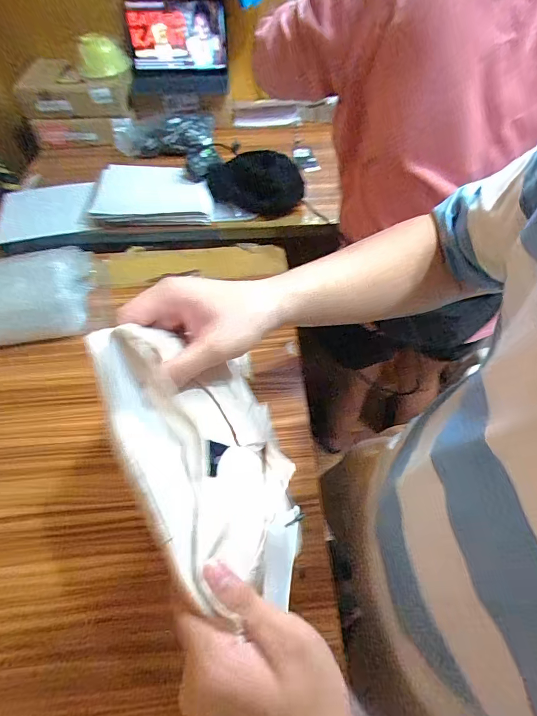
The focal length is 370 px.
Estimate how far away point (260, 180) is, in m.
0.889
